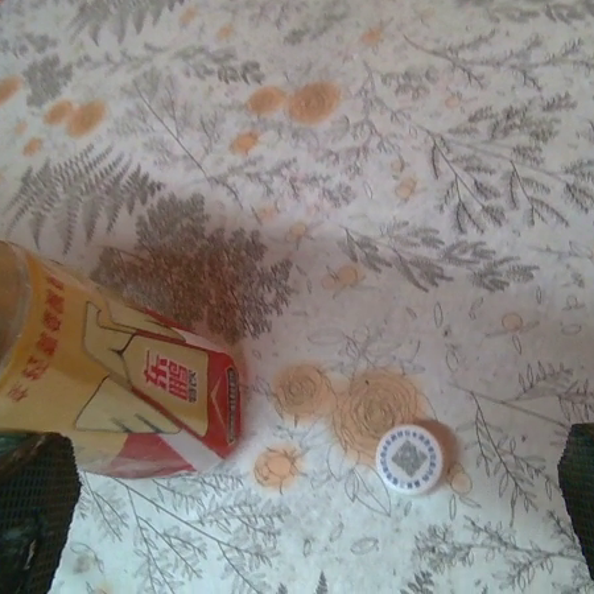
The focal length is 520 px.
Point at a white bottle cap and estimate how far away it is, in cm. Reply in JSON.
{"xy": [408, 458], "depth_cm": 21.9}
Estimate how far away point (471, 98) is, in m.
0.312
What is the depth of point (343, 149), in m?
0.327
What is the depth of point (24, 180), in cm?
43.2
